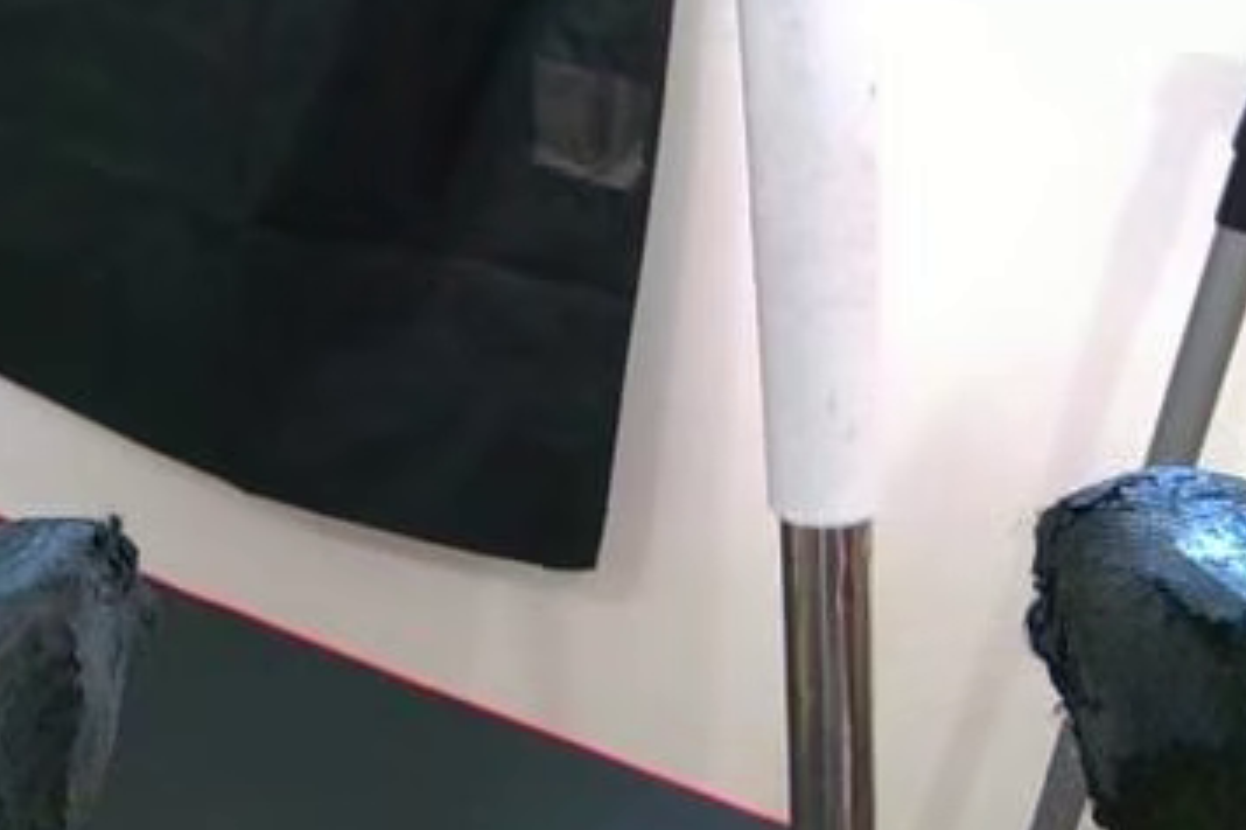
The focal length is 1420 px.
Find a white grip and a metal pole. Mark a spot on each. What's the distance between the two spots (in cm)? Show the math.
White grip: at (806, 57), depth ~ 21.0 cm
Metal pole: at (824, 558), depth ~ 24.3 cm
Offset in the image plane ~ 8.0 cm
Depth offset = 24.3 - 21.0 = 3.3 cm
Straight-line distance = sqrt(offset in the image plane**2 + depth offset**2) = sqrt(8.0**2 + 3.3**2) = 8.7 cm
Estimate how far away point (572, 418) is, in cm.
77.1
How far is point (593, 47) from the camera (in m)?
0.70
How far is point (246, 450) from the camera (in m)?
0.88
